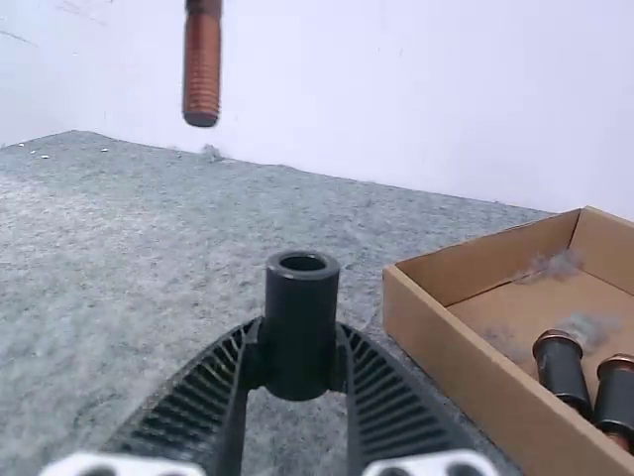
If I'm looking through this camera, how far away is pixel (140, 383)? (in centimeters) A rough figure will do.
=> 21 centimeters
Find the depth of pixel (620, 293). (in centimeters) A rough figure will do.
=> 27 centimeters
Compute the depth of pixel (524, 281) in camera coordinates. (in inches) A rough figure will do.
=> 11 inches
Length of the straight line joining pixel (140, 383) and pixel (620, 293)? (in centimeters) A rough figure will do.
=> 28 centimeters
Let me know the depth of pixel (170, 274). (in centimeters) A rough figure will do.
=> 29 centimeters
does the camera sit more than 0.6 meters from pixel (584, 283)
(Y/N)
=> N
